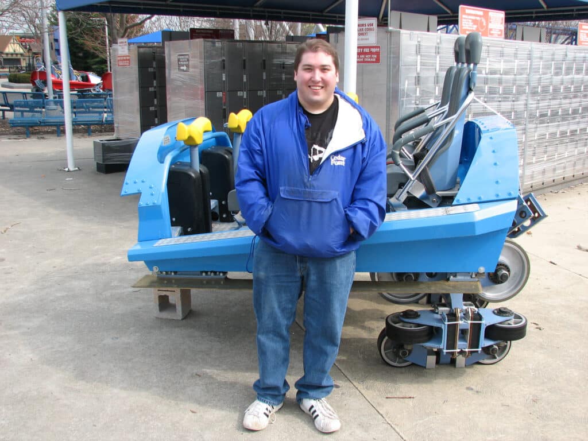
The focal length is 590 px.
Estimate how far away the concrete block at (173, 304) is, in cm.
419.9
